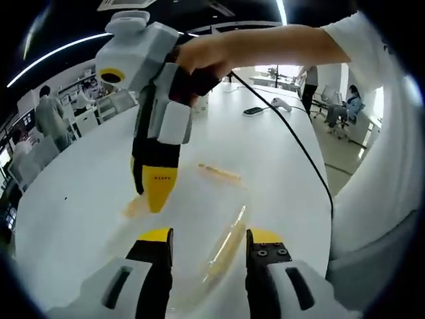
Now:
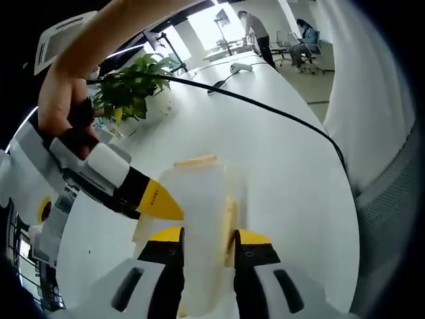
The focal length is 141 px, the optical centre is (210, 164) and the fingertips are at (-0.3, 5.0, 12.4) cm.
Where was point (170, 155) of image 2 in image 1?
[194, 153]
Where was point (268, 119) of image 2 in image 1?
[287, 162]
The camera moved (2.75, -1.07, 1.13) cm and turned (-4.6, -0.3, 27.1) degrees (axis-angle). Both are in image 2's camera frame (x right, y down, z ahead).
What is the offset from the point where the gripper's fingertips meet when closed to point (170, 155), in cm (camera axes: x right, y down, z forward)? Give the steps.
In image 1: (194, 153)
Lens distortion: too large to triangulate
Depth by eye ≈ 35.4 cm
Right of the camera ≈ -10.5 cm
Down from the camera ≈ -2.2 cm
From the fingertips = (right, down, depth) - fingertips = (-10.5, -2.2, 35.4) - (-0.3, 5.0, 12.4) = (-10.2, -7.2, 23.0) cm
Between the fingers? no
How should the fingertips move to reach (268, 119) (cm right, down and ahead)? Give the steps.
In image 1: (287, 162)
Lens distortion: too large to triangulate
Depth by eye ≈ 28.9 cm
Right of the camera ≈ 13.2 cm
Down from the camera ≈ -10.2 cm
From the fingertips = (right, down, depth) - fingertips = (13.2, -10.2, 28.9) - (-0.3, 5.0, 12.4) = (13.5, -15.2, 16.5) cm
Between the fingers? no
